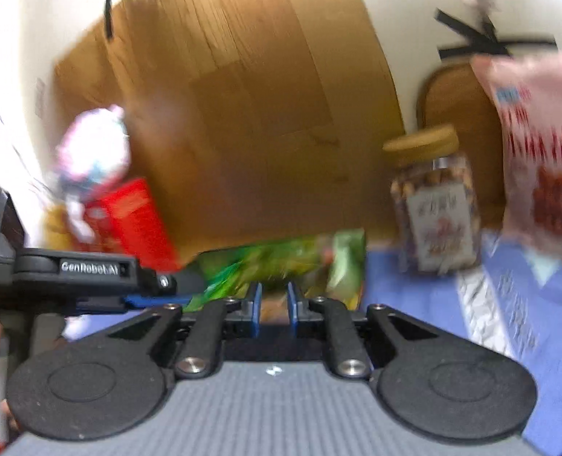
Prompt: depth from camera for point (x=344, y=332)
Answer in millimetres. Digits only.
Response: 73

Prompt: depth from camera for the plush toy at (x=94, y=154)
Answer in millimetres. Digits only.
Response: 328

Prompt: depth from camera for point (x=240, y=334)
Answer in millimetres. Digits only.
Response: 92

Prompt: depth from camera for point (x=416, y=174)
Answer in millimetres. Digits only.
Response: 245

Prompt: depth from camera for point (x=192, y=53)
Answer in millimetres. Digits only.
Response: 317

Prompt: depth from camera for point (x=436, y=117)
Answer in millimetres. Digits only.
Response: 278

